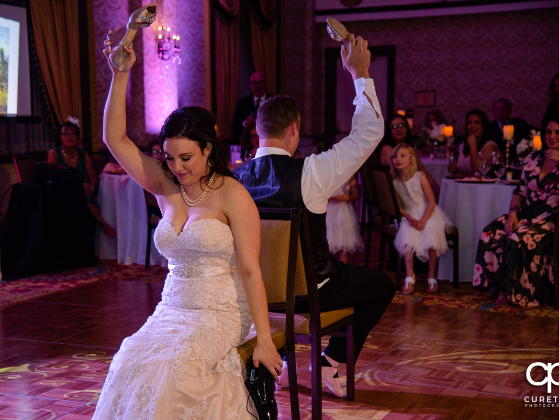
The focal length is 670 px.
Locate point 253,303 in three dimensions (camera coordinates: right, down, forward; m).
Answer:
(-0.08, 0.31, 2.17)

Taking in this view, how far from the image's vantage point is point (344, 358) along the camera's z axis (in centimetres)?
303

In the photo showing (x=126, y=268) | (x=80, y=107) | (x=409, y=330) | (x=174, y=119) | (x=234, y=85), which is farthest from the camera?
(x=234, y=85)

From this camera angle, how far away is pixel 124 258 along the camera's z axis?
6.34 meters

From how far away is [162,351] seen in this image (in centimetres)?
204

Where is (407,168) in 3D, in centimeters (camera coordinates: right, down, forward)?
(104, -34, 540)

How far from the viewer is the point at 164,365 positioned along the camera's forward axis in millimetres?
1990

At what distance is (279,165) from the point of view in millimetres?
2846

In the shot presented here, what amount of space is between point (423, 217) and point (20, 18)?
16.3 feet

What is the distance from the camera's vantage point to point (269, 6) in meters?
10.5

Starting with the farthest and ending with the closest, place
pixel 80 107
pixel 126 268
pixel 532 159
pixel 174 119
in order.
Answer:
1. pixel 80 107
2. pixel 126 268
3. pixel 532 159
4. pixel 174 119

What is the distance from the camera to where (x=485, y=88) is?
35.4ft

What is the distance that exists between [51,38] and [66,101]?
742mm

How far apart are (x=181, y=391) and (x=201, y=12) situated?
7459 millimetres

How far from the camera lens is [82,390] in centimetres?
310

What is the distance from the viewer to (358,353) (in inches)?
119

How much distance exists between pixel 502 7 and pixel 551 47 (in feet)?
3.24

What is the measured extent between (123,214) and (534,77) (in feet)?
23.7

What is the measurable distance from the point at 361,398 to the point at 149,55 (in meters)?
6.17

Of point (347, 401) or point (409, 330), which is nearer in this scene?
point (347, 401)

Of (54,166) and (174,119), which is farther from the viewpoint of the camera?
(54,166)

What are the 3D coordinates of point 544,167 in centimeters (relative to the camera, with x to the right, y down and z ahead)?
(194, -31, 491)

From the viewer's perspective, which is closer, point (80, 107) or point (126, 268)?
point (126, 268)
